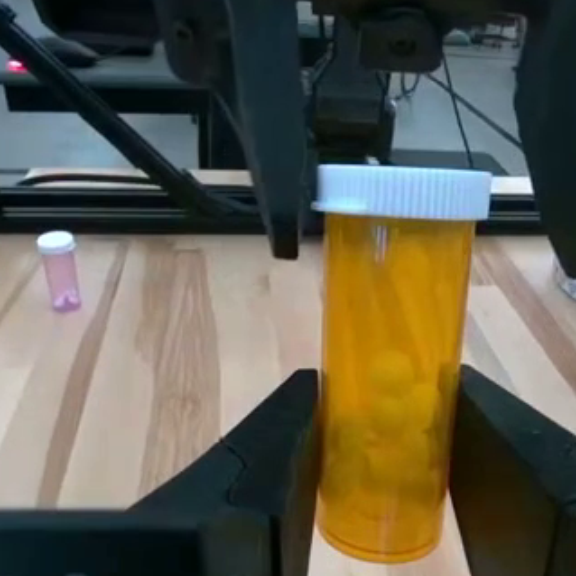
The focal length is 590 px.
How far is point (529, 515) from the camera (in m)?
0.069
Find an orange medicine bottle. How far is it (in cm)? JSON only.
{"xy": [394, 390], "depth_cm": 8.7}
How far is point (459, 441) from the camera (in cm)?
9.1
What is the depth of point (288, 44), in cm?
9.5
